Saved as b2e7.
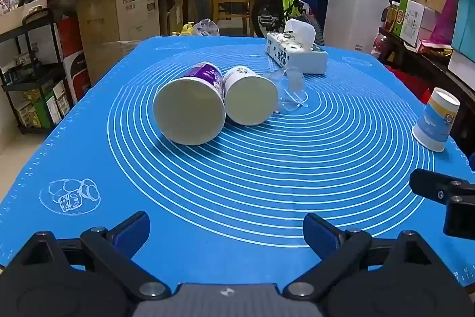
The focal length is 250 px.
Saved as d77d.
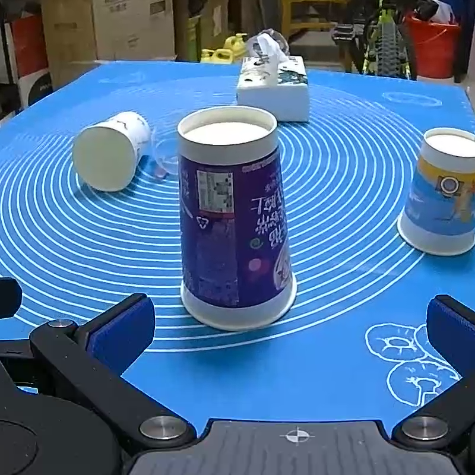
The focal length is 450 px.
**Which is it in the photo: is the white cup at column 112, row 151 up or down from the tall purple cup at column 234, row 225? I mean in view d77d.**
Up

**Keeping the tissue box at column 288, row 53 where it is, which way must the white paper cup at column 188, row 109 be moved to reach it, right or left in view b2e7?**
Right

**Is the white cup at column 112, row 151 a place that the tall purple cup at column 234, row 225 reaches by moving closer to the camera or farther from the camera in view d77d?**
Farther

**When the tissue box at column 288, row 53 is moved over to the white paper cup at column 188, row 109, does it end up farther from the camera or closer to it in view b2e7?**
Closer

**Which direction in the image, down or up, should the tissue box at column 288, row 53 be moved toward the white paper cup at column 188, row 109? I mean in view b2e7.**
Down

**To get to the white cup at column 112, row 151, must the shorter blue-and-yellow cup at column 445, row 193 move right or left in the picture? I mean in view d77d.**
Left

